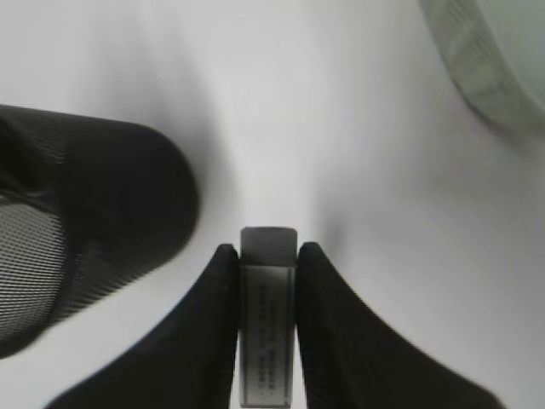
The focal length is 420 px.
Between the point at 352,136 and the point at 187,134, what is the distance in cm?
8.2

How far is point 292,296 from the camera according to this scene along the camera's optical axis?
109mm

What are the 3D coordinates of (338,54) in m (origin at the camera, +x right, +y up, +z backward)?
(0.030, 0.062, -0.193)

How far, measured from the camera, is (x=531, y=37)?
0.578 ft

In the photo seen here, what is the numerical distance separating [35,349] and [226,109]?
0.596ft

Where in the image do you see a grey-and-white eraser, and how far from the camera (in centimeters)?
(268, 342), 11.2 centimeters

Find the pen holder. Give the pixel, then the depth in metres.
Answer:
[86,221], 0.136 metres

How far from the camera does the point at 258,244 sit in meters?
0.112

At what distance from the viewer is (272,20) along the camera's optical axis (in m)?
0.197

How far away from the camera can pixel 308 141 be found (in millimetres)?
201

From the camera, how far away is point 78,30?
217mm

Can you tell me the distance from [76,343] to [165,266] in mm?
74

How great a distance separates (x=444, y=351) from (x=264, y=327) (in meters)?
0.126

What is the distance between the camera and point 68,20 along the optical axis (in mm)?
218

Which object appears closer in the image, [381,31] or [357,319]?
[357,319]

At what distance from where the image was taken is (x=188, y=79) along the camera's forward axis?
0.208 meters

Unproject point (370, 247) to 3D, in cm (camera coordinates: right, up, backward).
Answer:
(4.6, -2.8, -20.1)

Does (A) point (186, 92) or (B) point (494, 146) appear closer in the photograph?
(B) point (494, 146)

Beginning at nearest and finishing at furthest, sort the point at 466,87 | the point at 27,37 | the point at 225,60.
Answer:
the point at 466,87, the point at 225,60, the point at 27,37
